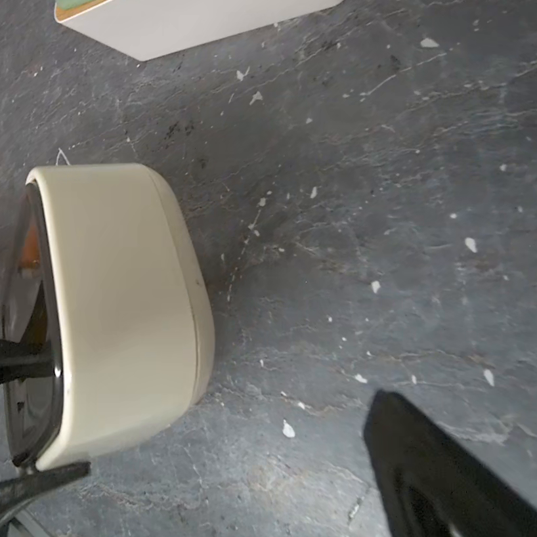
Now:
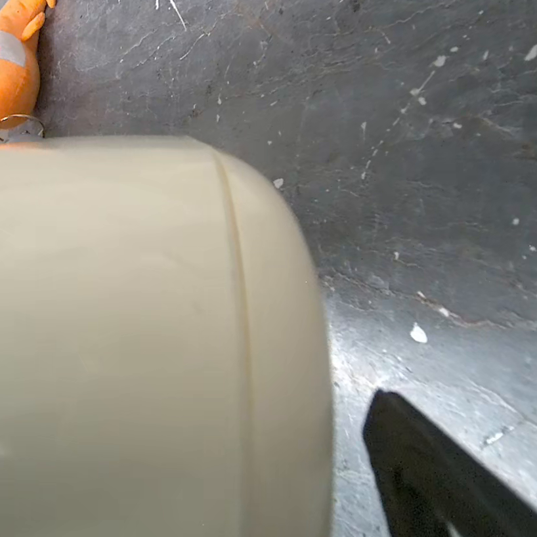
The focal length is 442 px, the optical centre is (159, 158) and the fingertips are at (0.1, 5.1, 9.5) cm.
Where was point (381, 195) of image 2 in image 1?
[243, 313]
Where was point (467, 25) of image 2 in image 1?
[273, 174]
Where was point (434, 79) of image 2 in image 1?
[261, 215]
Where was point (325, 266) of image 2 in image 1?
[214, 383]
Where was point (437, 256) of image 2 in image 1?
[288, 357]
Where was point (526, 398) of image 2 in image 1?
[366, 467]
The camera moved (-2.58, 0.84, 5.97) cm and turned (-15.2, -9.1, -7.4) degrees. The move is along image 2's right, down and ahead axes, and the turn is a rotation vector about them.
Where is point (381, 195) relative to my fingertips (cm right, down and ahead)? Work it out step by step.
In image 1: (243, 313)
Lens distortion: small
Without the rotation = (243, 313) rotated by (15.2, 9.1, 7.4) degrees = (298, 207)
Parallax in x = 298 - 381 = -83 px
Pixels from centre = 298 - 159 = 139 px
Depth = (focal length * move right - pixels from centre * move ahead) / parallax = (442 * (-2.58) - 139 * 5.97) / (-83) = (-1140.36 - 829.83) / (-83) = -1970.19 / (-83) = 23.7 cm
Right of the camera ~ 11.9 cm
Down from the camera ~ 1.8 cm
From the fingertips = (right, down, depth) - fingertips = (11.9, 1.8, 23.7) - (0.1, 5.1, 9.5) = (11.8, -3.3, 14.2) cm
Between the fingers? no
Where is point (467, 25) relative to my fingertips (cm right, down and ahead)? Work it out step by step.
In image 1: (273, 174)
Lens distortion: small
Without the rotation = (273, 174) rotated by (15.2, 9.1, 7.4) degrees = (360, 73)
Parallax in x = 360 - 467 = -107 px
Pixels from centre = 360 - 159 = 201 px
Depth = (focal length * move right - pixels from centre * move ahead) / parallax = (442 * (-2.58) - 201 * 5.97) / (-107) = (-1140.36 - 1199.97) / (-107) = -2340.33 / (-107) = 21.9 cm
Right of the camera ~ 15.3 cm
Down from the camera ~ -6.2 cm
From the fingertips = (right, down, depth) - fingertips = (15.3, -6.2, 21.9) - (0.1, 5.1, 9.5) = (15.2, -11.3, 12.4) cm
Between the fingers? no
